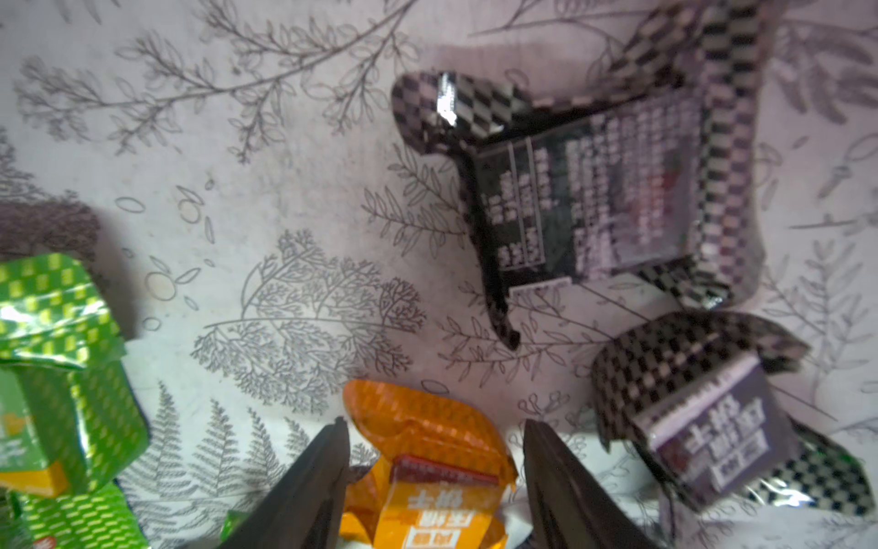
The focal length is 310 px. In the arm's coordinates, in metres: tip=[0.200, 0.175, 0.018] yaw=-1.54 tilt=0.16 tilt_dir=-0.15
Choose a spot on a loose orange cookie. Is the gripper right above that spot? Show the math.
Loose orange cookie: at (428, 476)
Where the gripper would land: (434, 445)
Offset right in the picture ~ -0.002 m
Offset up in the picture ~ 0.001 m
Picture right, in the arm's axes = (cos(yaw), sin(yaw)) = (cos(-1.54), sin(-1.54)) = (0.031, -1.000)
Picture up, in the arm's axes = (-sin(yaw), cos(yaw)) = (1.000, 0.031)
Move = offset right * picture right + offset up * picture up = -0.002 * (0.031, -1.000) + 0.001 * (1.000, 0.031) = (0.001, 0.002) m
New position = tip + move = (0.200, 0.175) + (0.001, 0.002) = (0.201, 0.177) m
Length of the move = sqrt(0.001**2 + 0.002**2) = 0.002 m
Lined up (within 0.02 m)? 0.002 < 0.02, so yes
